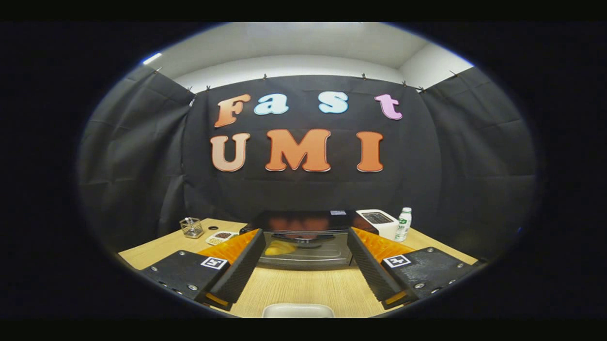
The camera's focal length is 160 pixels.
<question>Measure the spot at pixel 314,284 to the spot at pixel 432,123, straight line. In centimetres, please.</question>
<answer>~130.4 cm</answer>
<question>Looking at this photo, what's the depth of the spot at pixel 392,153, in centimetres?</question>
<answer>~84.4 cm</answer>
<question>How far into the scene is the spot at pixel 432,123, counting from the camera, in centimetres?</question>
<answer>~80.4 cm</answer>
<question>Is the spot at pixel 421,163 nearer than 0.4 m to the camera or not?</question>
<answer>nope</answer>
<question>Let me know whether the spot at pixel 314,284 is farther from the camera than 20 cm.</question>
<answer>yep</answer>
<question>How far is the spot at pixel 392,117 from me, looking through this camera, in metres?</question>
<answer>~0.863 m</answer>
